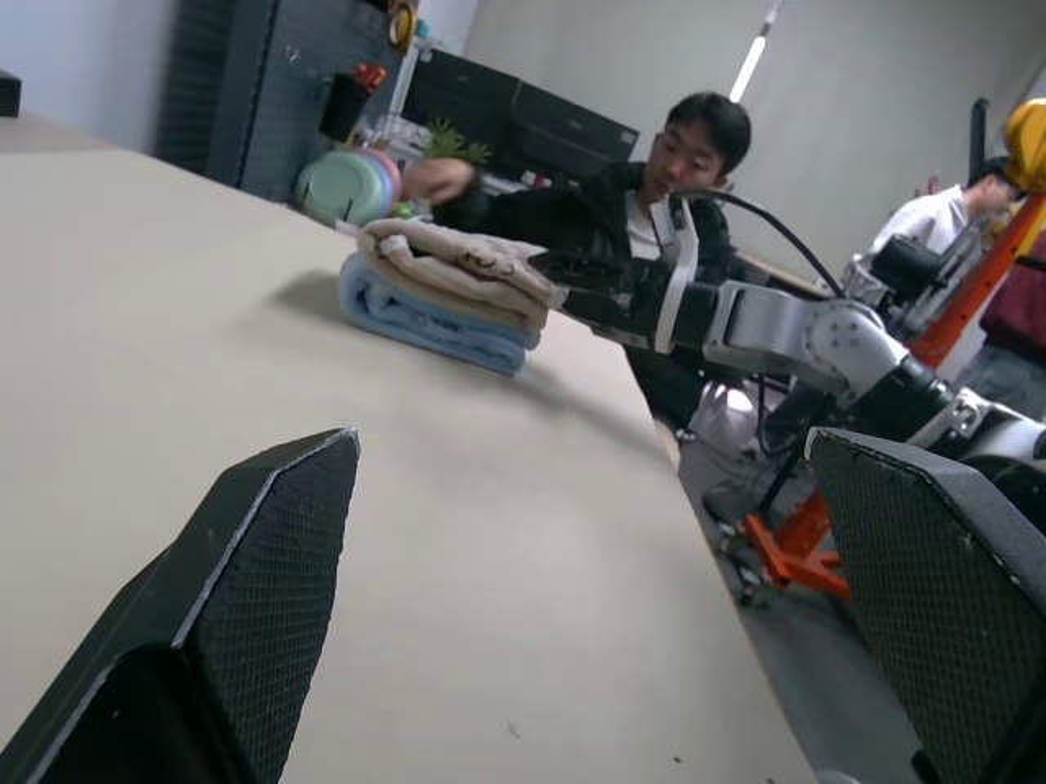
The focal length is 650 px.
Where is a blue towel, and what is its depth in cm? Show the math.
Location: (376, 306)
Edges: (341, 282), (522, 366)
Size in the image = √((522 − 341)² + (366 − 282)²) = 200 px
True size ≈ 15.0 cm
Distance from the camera = focal length × true size / size in the image = 650 × 15.0 / 200 = 48.8 cm
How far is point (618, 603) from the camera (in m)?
0.284
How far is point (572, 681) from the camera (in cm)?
23.0
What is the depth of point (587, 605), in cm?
27.5
